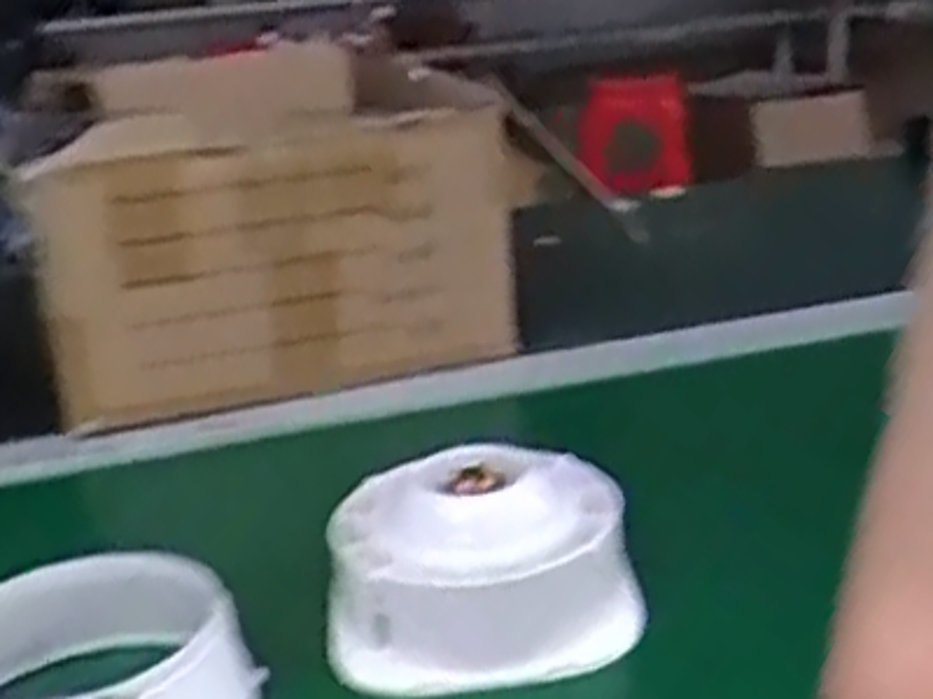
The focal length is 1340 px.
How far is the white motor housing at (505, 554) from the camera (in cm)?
61.3
